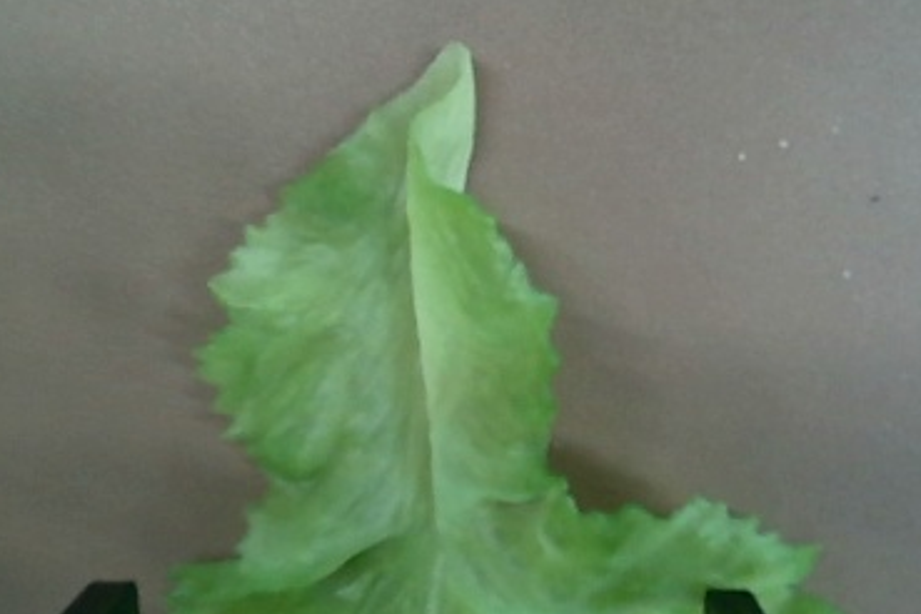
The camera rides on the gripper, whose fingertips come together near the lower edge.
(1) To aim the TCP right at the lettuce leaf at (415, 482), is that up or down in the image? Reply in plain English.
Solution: Pointing the TCP at the lettuce leaf at (415, 482) means moving it in the image up.
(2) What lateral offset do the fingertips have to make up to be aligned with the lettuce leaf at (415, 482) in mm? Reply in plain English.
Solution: Laterally, the lettuce leaf at (415, 482) lies away from the gripper tips by 2 millimeters left.
